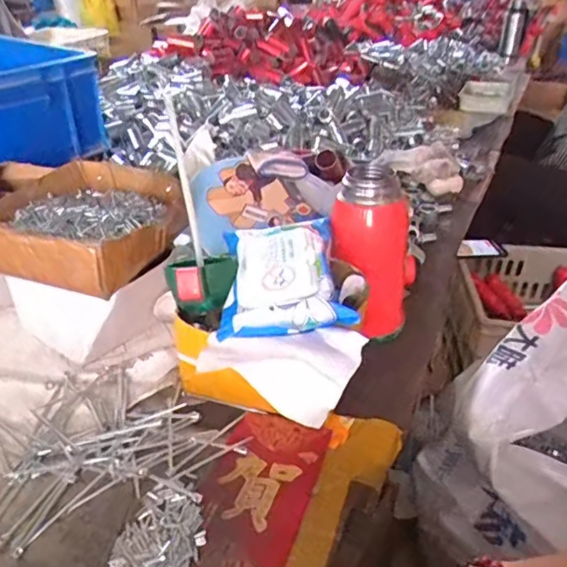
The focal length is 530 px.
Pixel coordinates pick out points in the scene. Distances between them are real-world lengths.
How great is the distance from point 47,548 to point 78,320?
240 millimetres

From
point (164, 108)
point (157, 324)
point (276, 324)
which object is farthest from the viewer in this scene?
point (164, 108)

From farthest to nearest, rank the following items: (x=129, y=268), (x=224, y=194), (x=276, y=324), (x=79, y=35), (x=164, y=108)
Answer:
(x=79, y=35), (x=164, y=108), (x=224, y=194), (x=129, y=268), (x=276, y=324)

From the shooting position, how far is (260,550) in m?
0.383

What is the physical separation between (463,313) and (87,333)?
89.7 centimetres

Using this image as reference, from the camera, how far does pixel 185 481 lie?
433 mm

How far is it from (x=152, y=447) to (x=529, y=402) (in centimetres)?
38.0

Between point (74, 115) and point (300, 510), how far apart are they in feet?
2.061

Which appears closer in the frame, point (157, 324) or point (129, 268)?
point (129, 268)

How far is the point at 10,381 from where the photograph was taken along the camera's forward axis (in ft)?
1.762

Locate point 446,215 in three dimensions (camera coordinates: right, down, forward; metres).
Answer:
(0.254, -0.105, 0.822)

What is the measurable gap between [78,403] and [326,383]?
256 mm

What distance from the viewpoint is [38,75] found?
0.705 m

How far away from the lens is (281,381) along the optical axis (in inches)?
16.52

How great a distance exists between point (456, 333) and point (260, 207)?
78.0cm

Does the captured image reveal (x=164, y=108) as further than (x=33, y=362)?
Yes

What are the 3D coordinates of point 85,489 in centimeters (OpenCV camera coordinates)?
(-16.2, 16.9, 43.4)

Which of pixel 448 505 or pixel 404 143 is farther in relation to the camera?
pixel 404 143

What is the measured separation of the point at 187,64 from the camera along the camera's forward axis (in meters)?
1.149

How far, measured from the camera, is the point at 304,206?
0.694 m

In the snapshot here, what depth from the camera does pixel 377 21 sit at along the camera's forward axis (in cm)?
168.7

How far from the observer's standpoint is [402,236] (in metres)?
0.540

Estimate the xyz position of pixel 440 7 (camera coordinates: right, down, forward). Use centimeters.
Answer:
(60.3, -106.0, 203.2)
